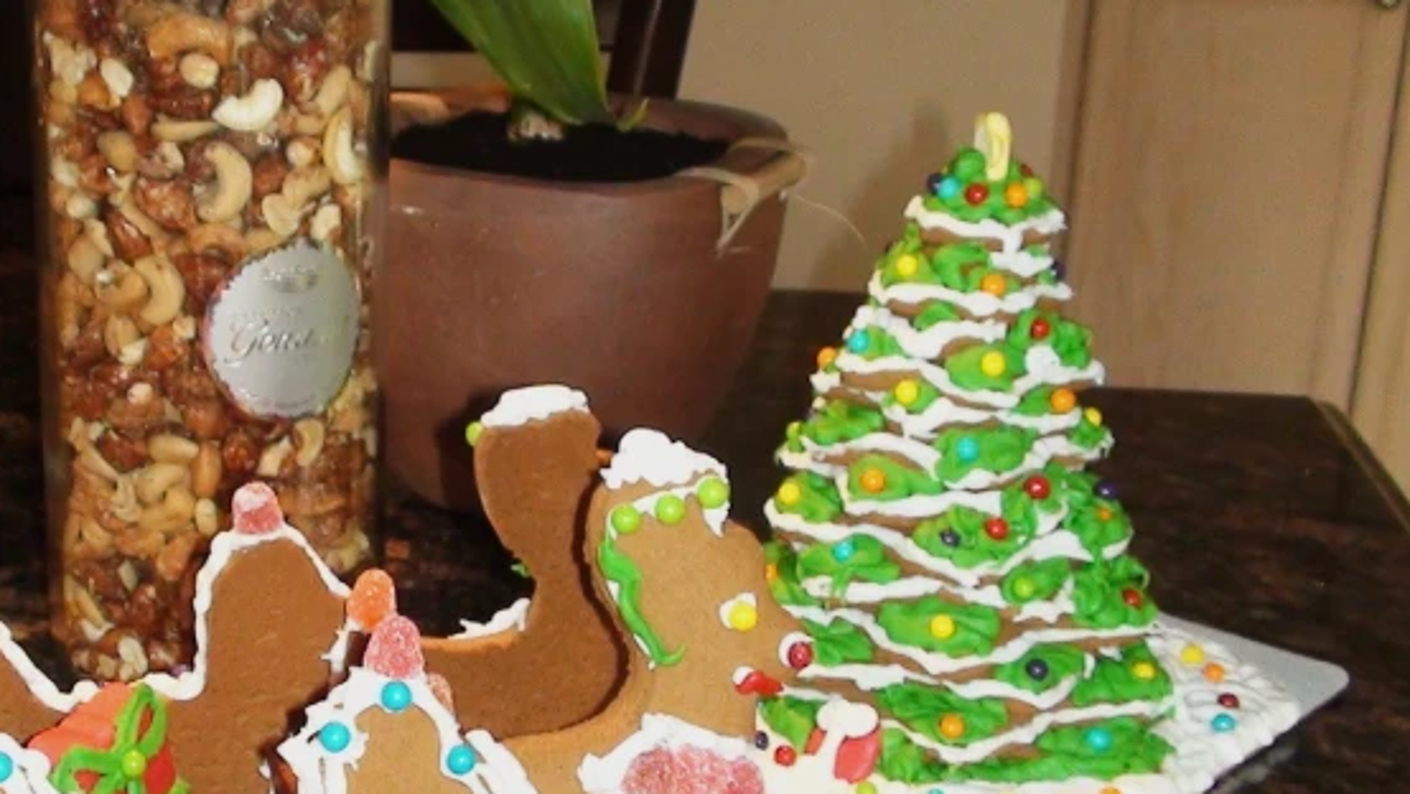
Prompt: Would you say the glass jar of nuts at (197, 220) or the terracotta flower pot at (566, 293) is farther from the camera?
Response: terracotta flower pot

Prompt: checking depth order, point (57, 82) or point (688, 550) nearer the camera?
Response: point (688, 550)

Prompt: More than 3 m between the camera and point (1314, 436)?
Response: no

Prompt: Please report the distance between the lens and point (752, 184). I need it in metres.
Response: 1.123

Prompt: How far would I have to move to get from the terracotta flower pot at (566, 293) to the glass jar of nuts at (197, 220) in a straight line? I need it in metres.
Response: 0.185

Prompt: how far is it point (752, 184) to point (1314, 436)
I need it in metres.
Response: 0.313

